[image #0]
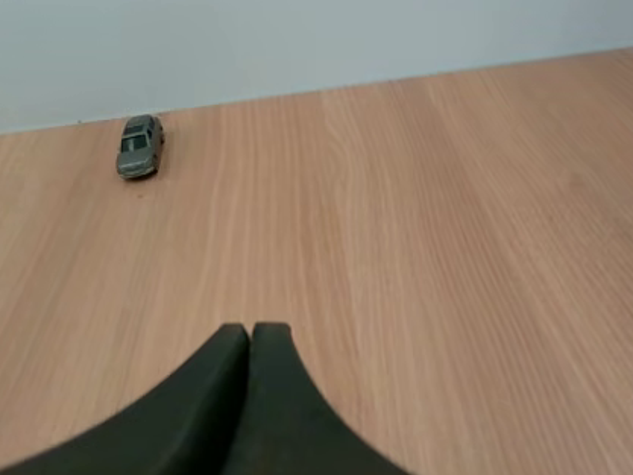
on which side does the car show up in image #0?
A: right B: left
B
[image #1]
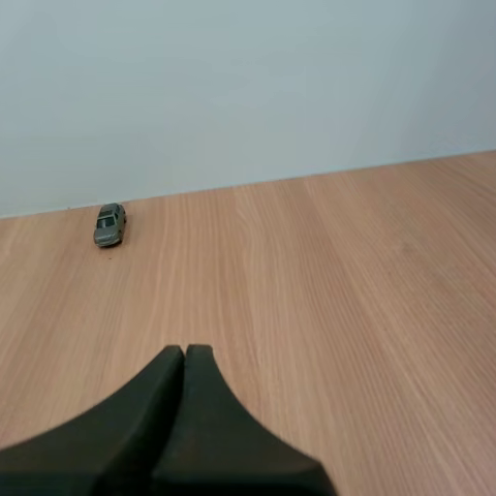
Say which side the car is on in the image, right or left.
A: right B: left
B
